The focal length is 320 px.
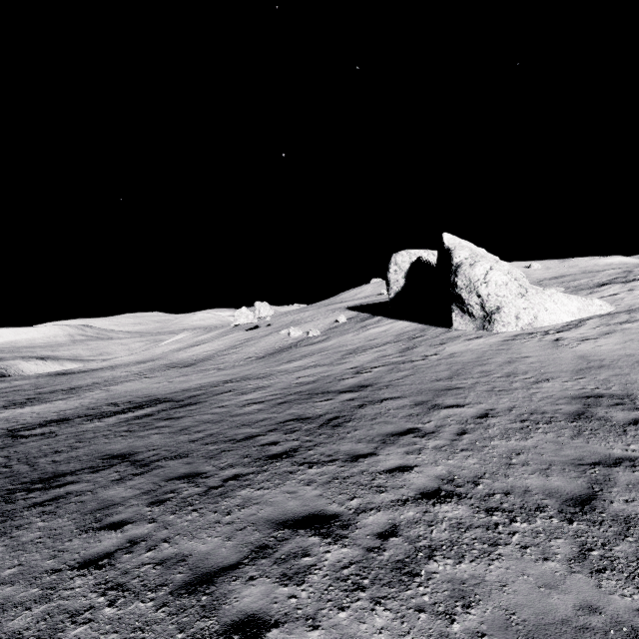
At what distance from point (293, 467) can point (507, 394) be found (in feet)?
24.3

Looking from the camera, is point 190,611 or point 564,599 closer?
point 564,599

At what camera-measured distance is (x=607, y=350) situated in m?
13.4

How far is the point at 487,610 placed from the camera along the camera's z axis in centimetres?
354

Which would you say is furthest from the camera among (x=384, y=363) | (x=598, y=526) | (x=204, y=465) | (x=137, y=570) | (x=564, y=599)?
(x=384, y=363)

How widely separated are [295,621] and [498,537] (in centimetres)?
302

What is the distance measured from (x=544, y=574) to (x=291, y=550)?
3.34 m

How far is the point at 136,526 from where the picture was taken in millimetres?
6102

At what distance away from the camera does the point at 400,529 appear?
500 centimetres

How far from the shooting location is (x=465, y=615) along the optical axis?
11.5 ft

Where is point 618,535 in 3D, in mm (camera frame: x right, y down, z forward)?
(4080, 2949, 4359)

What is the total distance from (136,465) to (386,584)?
837cm

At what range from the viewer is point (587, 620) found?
3305 mm

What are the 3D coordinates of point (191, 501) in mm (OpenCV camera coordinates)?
(-2718, 3861, 6770)

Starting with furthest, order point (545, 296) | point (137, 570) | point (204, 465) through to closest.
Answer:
point (545, 296) > point (204, 465) > point (137, 570)

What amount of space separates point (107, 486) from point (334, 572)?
22.8ft

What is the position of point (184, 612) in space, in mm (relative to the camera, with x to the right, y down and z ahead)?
(-1685, 3649, 3979)

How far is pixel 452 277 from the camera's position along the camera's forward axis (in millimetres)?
22625

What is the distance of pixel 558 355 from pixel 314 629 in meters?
14.8

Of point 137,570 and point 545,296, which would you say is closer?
point 137,570

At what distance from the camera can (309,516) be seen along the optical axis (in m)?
5.62

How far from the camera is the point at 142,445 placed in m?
11.5
